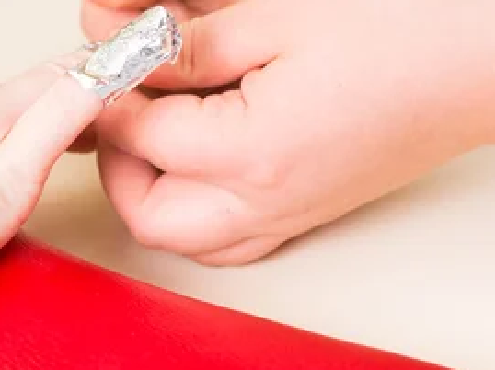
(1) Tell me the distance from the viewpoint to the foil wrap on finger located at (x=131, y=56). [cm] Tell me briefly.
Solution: The foil wrap on finger located at (x=131, y=56) is at a depth of 43.7cm.
